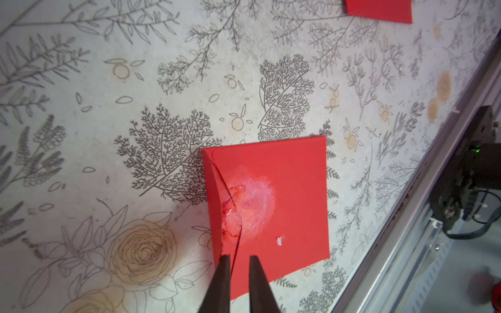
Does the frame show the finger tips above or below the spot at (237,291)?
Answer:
Above.
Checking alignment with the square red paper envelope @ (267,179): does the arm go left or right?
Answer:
Right.
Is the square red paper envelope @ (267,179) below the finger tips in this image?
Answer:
No.
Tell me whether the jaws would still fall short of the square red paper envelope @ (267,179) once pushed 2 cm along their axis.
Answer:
Yes.
